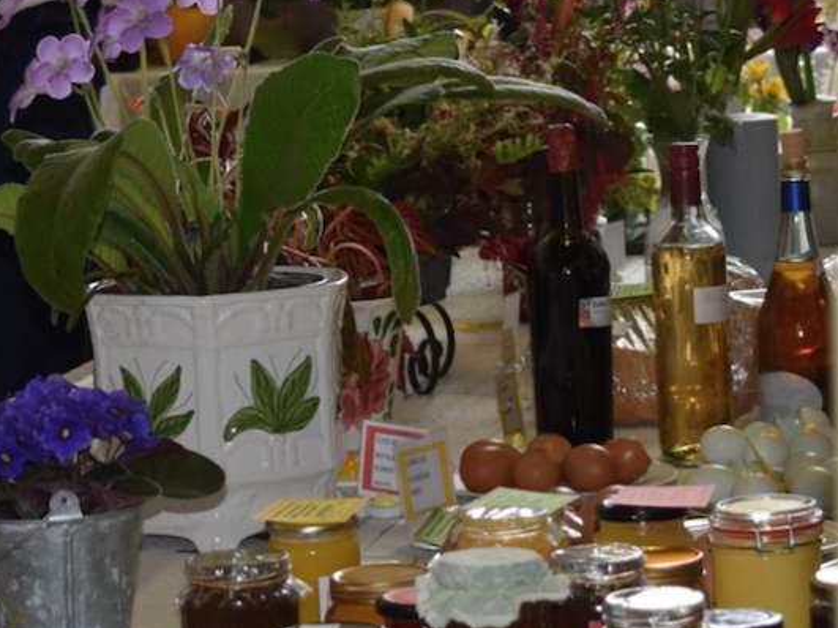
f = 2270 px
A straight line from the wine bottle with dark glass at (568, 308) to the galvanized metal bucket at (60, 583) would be 67cm long.
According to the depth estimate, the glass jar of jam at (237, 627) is 150cm from the camera.
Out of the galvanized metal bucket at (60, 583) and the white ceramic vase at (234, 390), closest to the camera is the galvanized metal bucket.
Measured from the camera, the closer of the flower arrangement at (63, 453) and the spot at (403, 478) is the flower arrangement at (63, 453).
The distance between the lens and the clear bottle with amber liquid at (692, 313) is 209cm.
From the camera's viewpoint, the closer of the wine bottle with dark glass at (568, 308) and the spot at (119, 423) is the spot at (119, 423).
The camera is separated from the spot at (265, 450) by 189cm.
